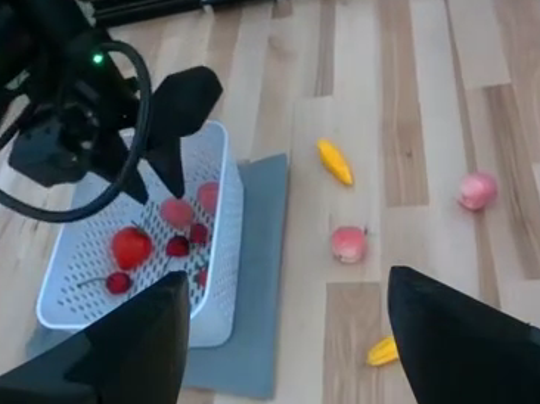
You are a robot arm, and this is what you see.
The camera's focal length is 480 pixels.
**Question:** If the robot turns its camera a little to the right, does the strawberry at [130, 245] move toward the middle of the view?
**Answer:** No.

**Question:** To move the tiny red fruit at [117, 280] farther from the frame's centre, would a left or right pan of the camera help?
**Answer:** Right.

